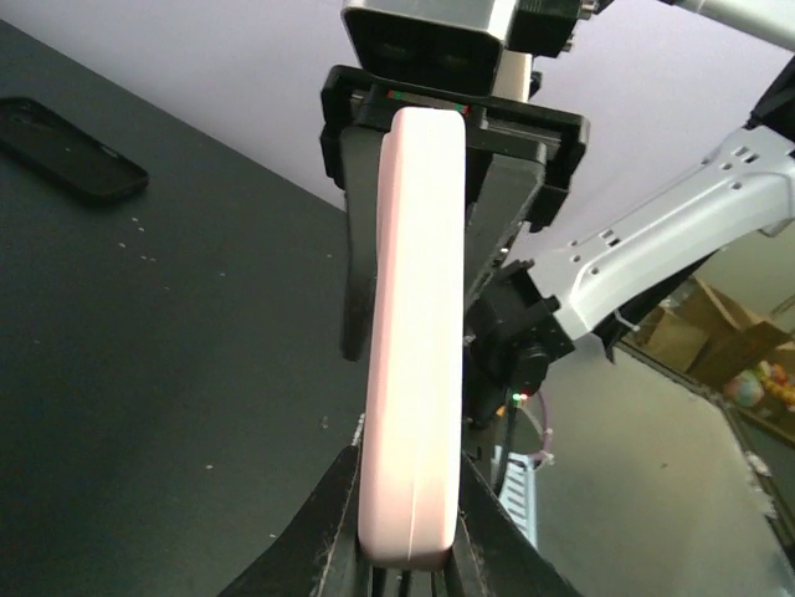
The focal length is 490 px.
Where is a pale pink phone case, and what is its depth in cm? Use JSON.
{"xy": [413, 419], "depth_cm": 6.6}
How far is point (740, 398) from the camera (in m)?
3.10
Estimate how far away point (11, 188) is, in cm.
40.3
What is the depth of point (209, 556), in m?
0.28
